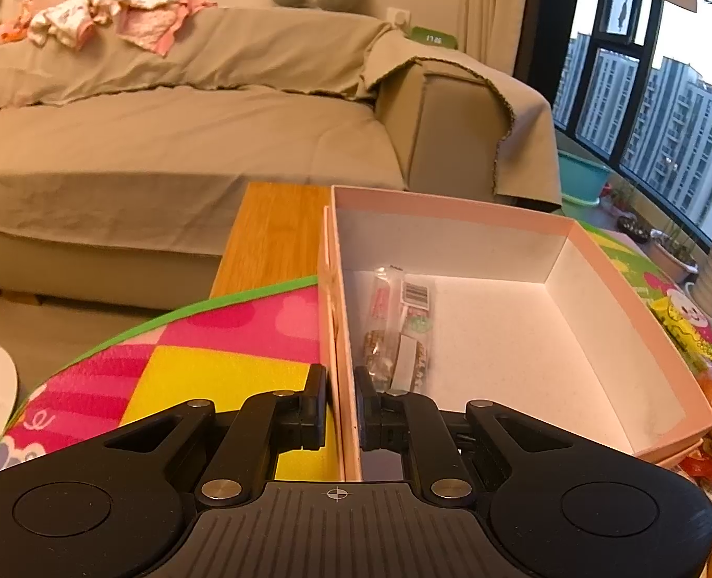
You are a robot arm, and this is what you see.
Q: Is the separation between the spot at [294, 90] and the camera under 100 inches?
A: yes
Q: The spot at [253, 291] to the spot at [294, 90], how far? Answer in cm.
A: 102.8
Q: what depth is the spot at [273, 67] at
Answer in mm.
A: 1042
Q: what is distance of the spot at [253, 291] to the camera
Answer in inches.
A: 10.2
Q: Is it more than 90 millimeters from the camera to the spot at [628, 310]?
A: yes
